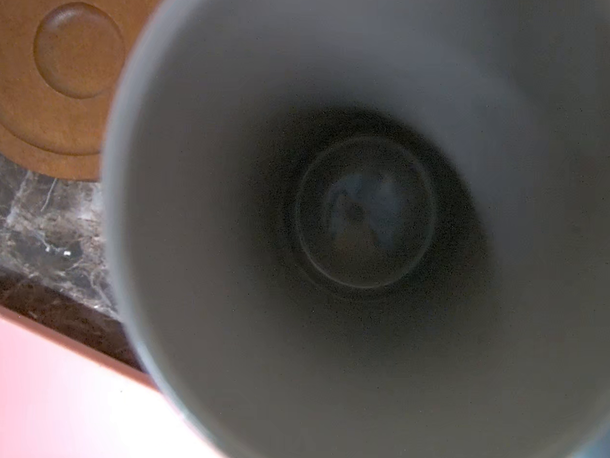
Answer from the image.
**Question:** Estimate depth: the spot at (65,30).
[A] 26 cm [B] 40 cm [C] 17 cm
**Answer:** C

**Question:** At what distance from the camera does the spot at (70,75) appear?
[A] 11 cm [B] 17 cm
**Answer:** B

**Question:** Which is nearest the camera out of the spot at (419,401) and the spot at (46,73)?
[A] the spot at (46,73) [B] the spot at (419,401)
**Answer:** B

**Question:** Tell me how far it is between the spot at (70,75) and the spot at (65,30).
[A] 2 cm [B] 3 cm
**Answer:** A

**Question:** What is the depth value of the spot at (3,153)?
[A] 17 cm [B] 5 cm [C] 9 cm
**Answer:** A

